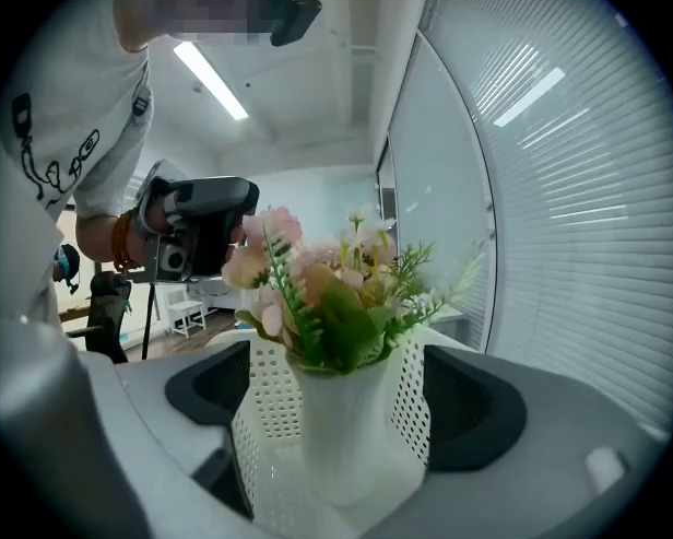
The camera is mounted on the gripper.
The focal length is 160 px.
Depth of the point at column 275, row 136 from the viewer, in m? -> 2.479
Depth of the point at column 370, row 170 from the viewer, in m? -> 2.393
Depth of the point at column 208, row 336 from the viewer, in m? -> 1.805
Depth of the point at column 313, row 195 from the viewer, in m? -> 2.492
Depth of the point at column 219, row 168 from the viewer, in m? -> 2.637
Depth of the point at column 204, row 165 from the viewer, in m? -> 2.391
